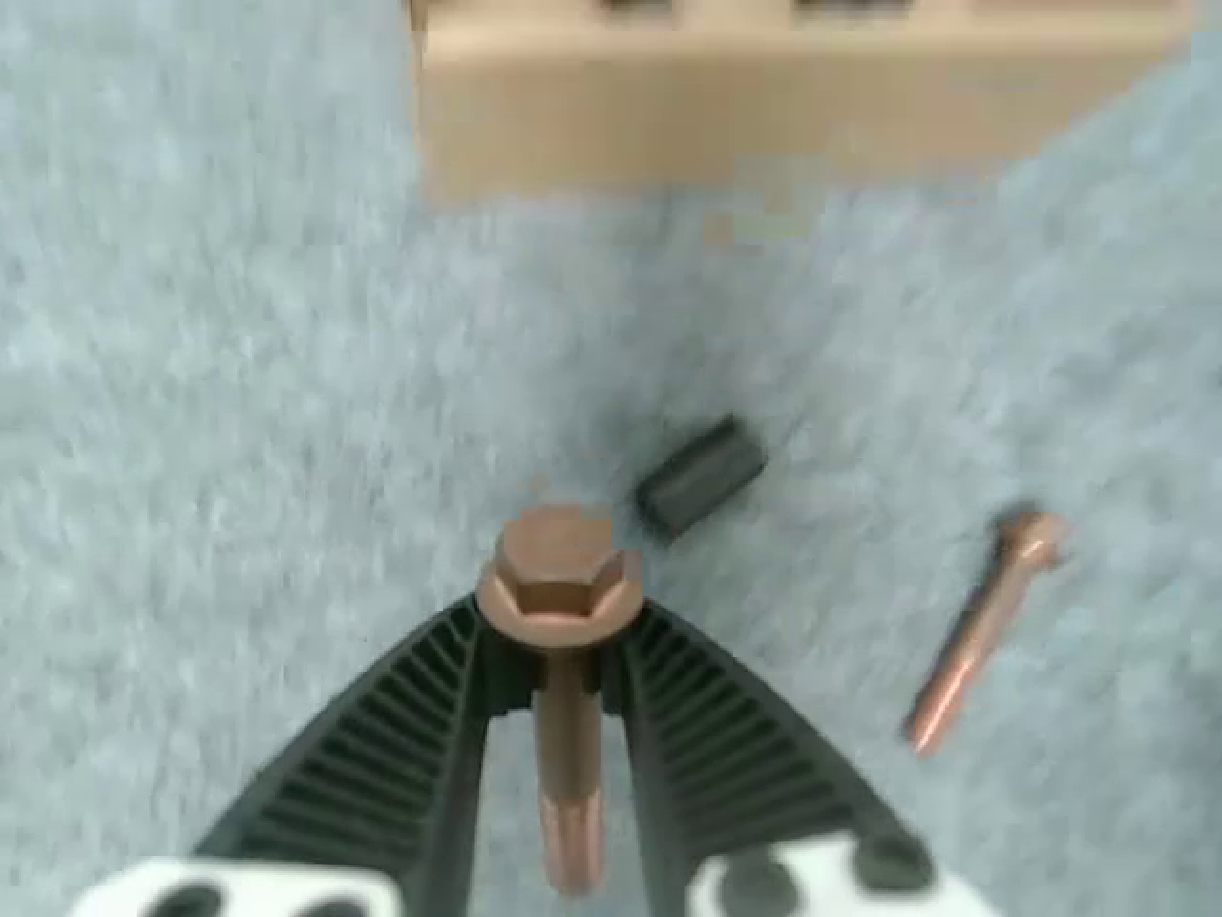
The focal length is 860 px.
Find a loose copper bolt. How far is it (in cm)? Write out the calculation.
Location: (978, 621)
Endpoints: (929, 752), (1043, 512)
Size in the image = sqrt((1043 - 929)^2 + (752 - 512)^2) = 266 px
True size ≈ 7.6 cm
Distance from the camera = focal length * true size / size in the image = 860 * 7.6 / 266 = 24.6 cm
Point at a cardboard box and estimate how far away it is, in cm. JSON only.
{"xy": [802, 106], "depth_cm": 21.9}
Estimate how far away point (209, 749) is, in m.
0.21
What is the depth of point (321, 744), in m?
0.09
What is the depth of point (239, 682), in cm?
21.4
